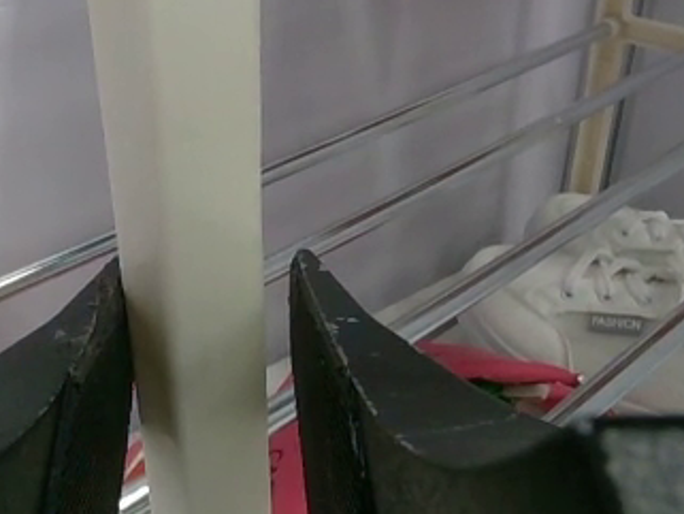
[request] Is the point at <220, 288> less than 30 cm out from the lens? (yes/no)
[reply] yes
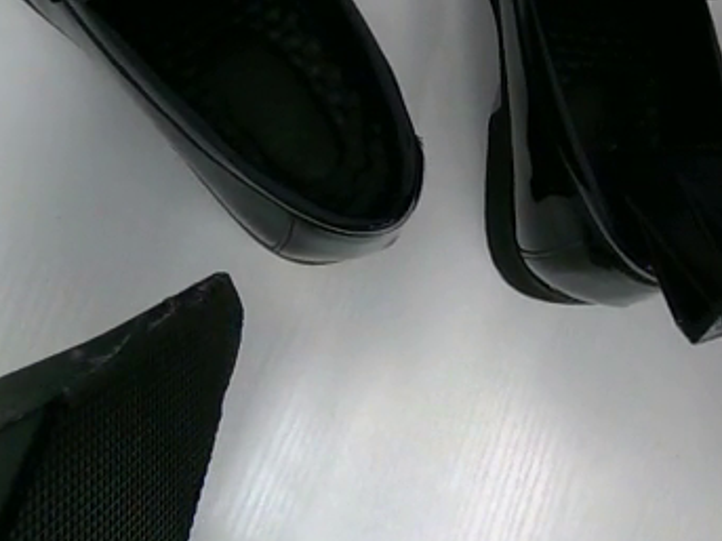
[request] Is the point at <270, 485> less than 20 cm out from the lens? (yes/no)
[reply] no
